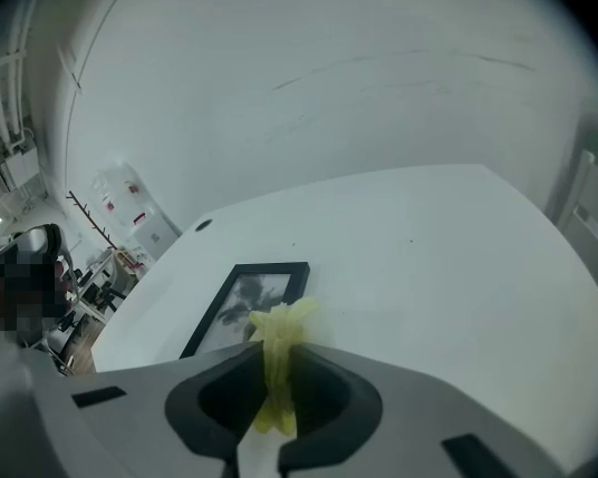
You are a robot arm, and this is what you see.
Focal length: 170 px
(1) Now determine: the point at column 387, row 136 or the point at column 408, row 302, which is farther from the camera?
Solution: the point at column 387, row 136
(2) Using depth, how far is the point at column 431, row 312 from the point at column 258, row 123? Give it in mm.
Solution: 736 millimeters
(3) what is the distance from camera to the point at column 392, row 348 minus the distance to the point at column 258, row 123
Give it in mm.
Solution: -465 millimeters
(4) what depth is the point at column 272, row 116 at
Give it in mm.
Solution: 554 millimeters
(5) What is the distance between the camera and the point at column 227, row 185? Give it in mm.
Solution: 793 millimeters
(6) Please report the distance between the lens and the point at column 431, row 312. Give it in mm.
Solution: 124 millimeters
